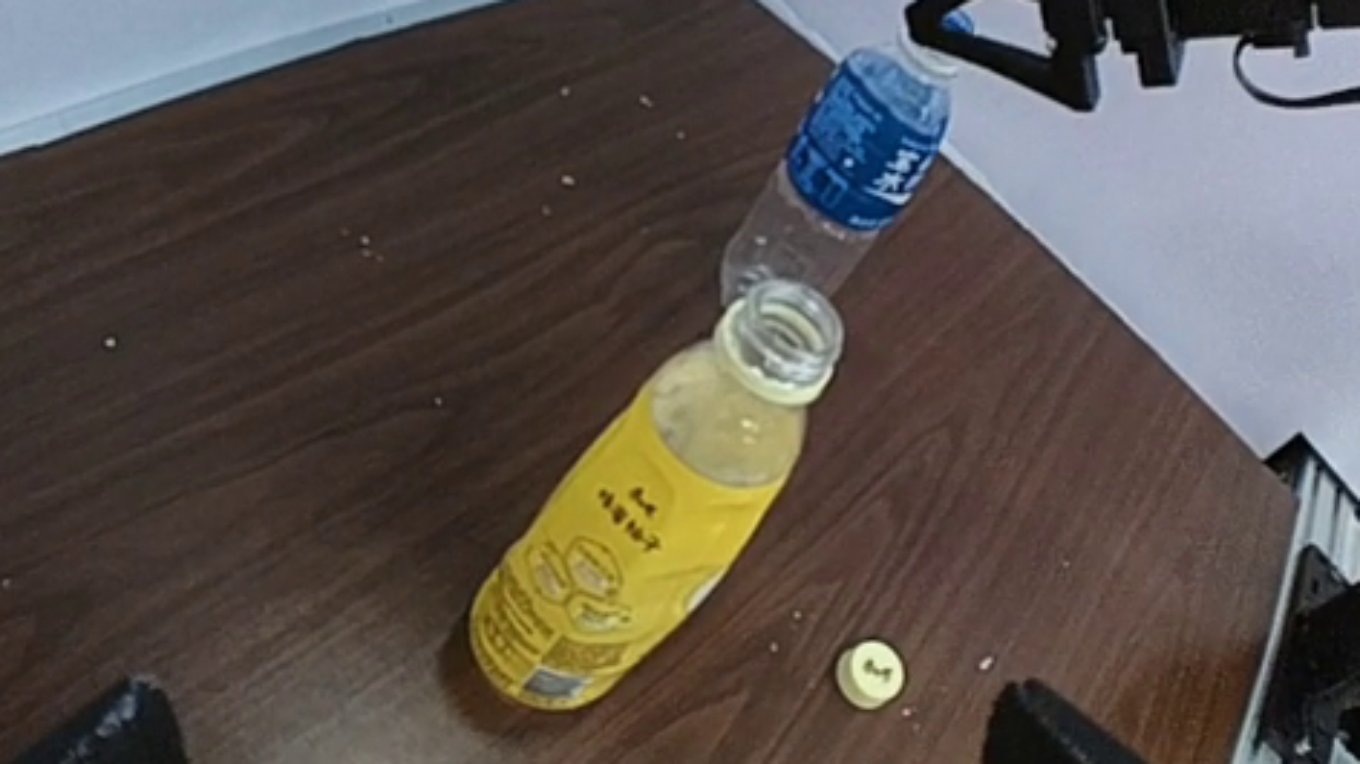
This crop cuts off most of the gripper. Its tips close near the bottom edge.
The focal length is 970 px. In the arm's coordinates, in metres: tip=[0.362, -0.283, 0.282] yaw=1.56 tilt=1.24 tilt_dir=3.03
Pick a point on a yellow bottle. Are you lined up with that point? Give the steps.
Yellow bottle: pixel (667, 497)
Going straight down, the gripper lands: below the picture
Offset right in the picture ≈ 0.058 m
Offset up in the picture ≈ 0.106 m
Picture right, in the arm's axes = (cos(yaw), sin(yaw)) = (cos(1.56), sin(1.56)) = (0.011, 1.000)
Picture up, in the arm's axes = (-sin(yaw), cos(yaw)) = (-1.000, 0.011)
Move = offset right × picture right + offset up × picture up = 0.058 × (0.011, 1.000) + 0.106 × (-1.000, 0.011) = (-0.105, 0.059) m
New position = tip + move = (0.362, -0.283) + (-0.105, 0.059) = (0.257, -0.224) m
Length of the move = √((-0.105)² + 0.059²) = 0.120 m
Lined up (within 0.02 m)? 0.120 ≥ 0.02, so no
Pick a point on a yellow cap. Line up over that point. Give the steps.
Yellow cap: pixel (871, 676)
Going straight down, the gripper lands: below the picture
Offset right in the picture ≈ 0.221 m
Offset up in the picture ≈ 0.121 m
Picture right, in the arm's axes = (cos(yaw), sin(yaw)) = (cos(1.56), sin(1.56)) = (0.011, 1.000)
Picture up, in the arm's axes = (-sin(yaw), cos(yaw)) = (-1.000, 0.011)
Move = offset right × picture right + offset up × picture up = 0.221 × (0.011, 1.000) + 0.121 × (-1.000, 0.011) = (-0.119, 0.222) m
New position = tip + move = (0.362, -0.283) + (-0.119, 0.222) = (0.243, -0.061) m
Length of the move = √((-0.119)² + 0.222²) = 0.252 m
Already lined up (within 0.02 m)? 0.252 ≥ 0.02, so no
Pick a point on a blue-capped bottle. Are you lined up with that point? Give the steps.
Blue-capped bottle: pixel (857, 160)
Going straight down, the gripper lands: below the picture
Offset right in the picture ≈ 0.175 m
Offset up in the picture ≈ 0.317 m
Picture right, in the arm's axes = (cos(yaw), sin(yaw)) = (cos(1.56), sin(1.56)) = (0.011, 1.000)
Picture up, in the arm's axes = (-sin(yaw), cos(yaw)) = (-1.000, 0.011)
Move = offset right × picture right + offset up × picture up = 0.175 × (0.011, 1.000) + 0.317 × (-1.000, 0.011) = (-0.315, 0.178) m
New position = tip + move = (0.362, -0.283) + (-0.315, 0.178) = (0.047, -0.105) m
Length of the move = √((-0.315)² + 0.178²) = 0.362 m
Lined up (within 0.02 m)? 0.362 ≥ 0.02, so no
